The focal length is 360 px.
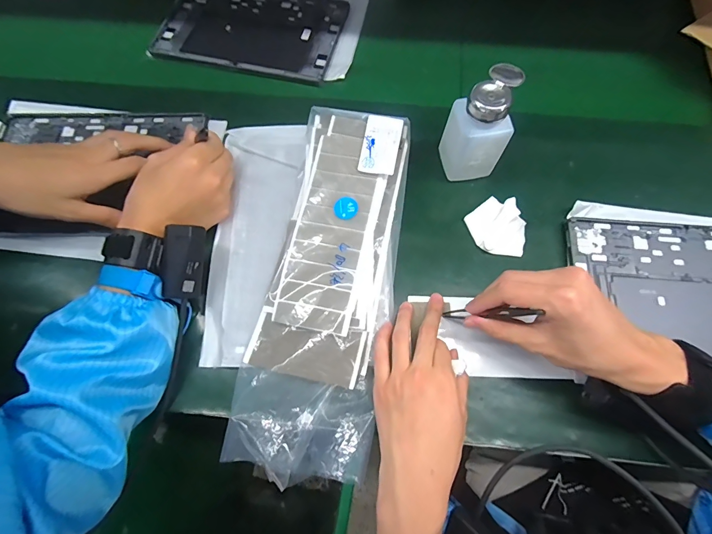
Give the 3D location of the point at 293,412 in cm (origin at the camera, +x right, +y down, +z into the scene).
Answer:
(-5.7, 13.3, 32.6)

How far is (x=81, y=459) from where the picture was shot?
27.2cm

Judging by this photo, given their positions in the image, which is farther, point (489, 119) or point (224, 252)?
point (224, 252)

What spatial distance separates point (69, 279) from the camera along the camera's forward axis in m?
0.39

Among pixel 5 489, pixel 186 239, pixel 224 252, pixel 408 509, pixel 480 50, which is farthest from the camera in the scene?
pixel 480 50

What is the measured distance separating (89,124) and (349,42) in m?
0.36

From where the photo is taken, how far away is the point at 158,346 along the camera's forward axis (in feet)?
1.06

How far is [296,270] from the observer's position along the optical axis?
1.197 feet

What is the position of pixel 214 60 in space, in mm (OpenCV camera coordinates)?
(-198, -289, 501)

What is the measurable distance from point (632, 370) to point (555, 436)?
0.10m

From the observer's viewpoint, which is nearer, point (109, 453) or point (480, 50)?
point (109, 453)

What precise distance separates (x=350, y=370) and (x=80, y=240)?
0.34 meters

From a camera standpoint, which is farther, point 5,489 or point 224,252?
point 224,252

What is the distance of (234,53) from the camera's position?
50.6 centimetres

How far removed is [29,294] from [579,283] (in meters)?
0.53

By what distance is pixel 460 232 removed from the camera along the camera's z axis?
0.40m

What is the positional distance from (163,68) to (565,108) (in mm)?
543

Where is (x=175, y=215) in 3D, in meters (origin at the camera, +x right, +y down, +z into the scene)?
(-0.179, -0.051, 0.355)

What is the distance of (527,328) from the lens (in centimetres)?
29.9

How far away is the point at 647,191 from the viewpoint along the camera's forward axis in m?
0.42

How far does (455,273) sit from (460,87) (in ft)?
0.88

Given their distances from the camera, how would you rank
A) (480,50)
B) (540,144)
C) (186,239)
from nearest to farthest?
(186,239)
(540,144)
(480,50)

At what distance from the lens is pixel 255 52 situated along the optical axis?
51.1 centimetres
